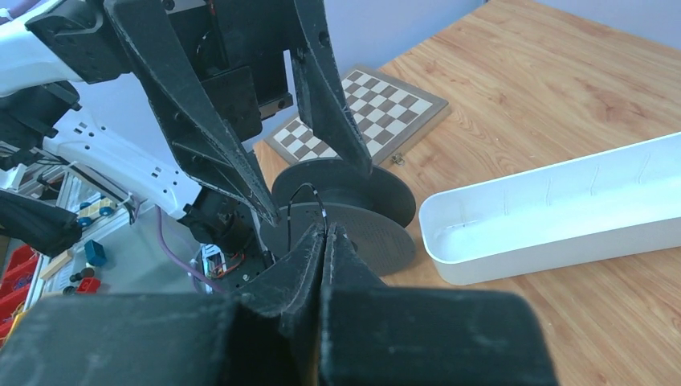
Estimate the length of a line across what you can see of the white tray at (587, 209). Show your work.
Real size ≈ 12.0 cm
Opposite edges: (547, 166), (571, 265)
Size in pixels = √((571 − 547)² + (265 − 166)²) = 102 px
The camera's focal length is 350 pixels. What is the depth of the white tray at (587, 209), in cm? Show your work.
Distance = focal length × real size / size in pixels = 350 × 12.0 / 102 = 41.2 cm
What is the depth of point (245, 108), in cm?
21.6
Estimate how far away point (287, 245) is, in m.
0.451
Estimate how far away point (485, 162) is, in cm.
55.3
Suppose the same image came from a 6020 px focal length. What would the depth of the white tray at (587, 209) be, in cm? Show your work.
Distance = focal length × real size / size in pixels = 6020 × 12.0 / 102 = 708.2 cm
